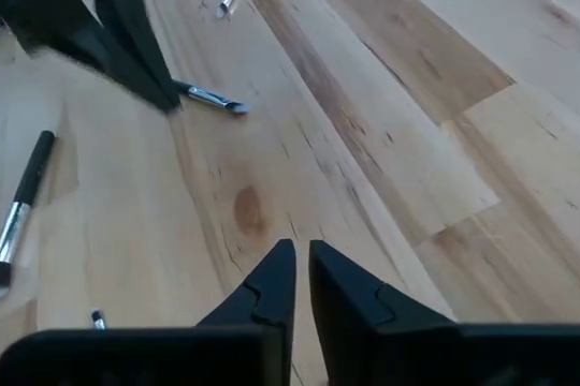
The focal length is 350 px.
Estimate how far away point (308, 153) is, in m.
0.200
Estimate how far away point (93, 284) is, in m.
0.215
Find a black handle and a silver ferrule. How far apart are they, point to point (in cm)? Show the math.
Black handle: pixel (31, 178), depth ≈ 27.5 cm
Silver ferrule: pixel (19, 210), depth ≈ 26.4 cm
Offset in the image plane ≈ 2.5 cm
Depth offset = 27.5 - 26.4 = 1.1 cm
Straight-line distance = √(offset in the image plane² + depth offset²) = √(2.5² + 1.1²) = 2.7 cm
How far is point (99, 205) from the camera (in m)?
0.244
